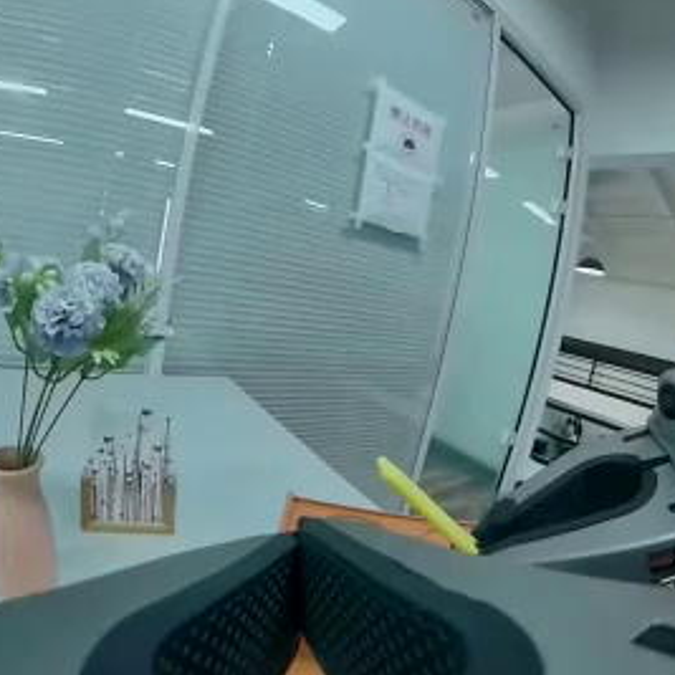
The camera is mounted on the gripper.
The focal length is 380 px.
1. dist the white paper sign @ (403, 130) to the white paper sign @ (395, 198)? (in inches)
9.5
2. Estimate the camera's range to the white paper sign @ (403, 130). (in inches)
46.9
